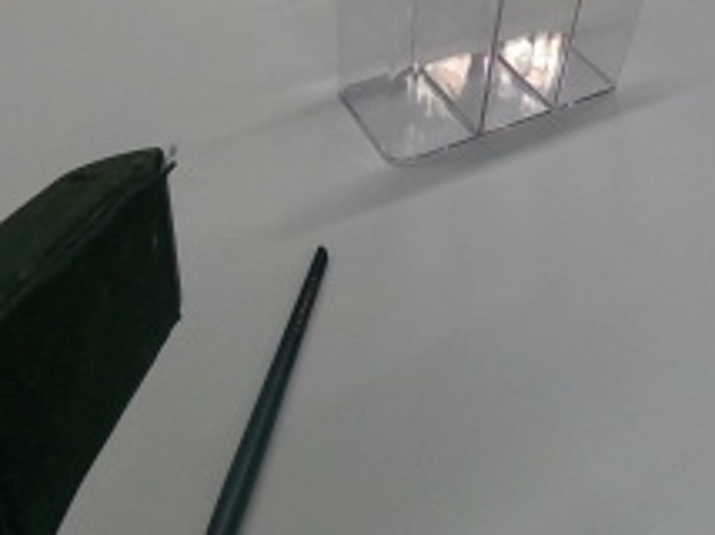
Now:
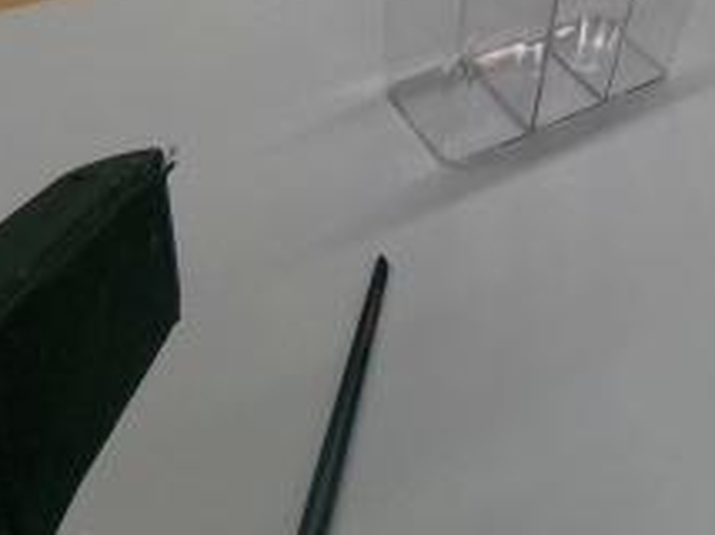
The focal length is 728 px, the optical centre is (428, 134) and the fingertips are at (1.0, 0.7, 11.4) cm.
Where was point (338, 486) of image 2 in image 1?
[257, 477]
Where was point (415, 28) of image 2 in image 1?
[368, 32]
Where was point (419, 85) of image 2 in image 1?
[372, 88]
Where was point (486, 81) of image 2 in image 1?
[435, 86]
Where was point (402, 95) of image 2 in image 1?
[355, 97]
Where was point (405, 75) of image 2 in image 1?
[358, 78]
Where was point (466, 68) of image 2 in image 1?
[416, 73]
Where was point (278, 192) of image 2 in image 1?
[224, 183]
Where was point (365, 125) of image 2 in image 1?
[316, 124]
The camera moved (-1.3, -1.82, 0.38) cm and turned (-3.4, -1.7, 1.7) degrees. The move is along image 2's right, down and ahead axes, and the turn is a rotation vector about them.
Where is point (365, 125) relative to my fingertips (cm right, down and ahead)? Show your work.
Same point in image 1: (316, 124)
Lens distortion: small
Corrected for the turn = (316, 124) rotated by (3.4, 1.7, -1.7) degrees = (337, 84)
Parallax in y = 84 - 125 = -41 px
Pixels from centre = 84 - 134 = -50 px
Depth = (focal length * move down - pixels from centre * move ahead) / parallax = (728 * (-1.82) - (-50) * 0.38) / (-41) = (-1324.96 - (-19)) / (-41) = -1305.96 / (-41) = 31.9 cm
Right of the camera = (x - centre x) * depth / focal length = (365 - 428) * 31.9 / 728 = -2.8 cm
Down from the camera = (y - centre y) * depth / focal length = (125 - 134) * 31.9 / 728 = -0.4 cm
Offset = (right, down, depth) - fingertips = (-2.8, -0.4, 31.9) - (1.0, 0.7, 11.4) = (-3.8, -1.1, 20.5) cm
Would closing now pinch that exact spot? no
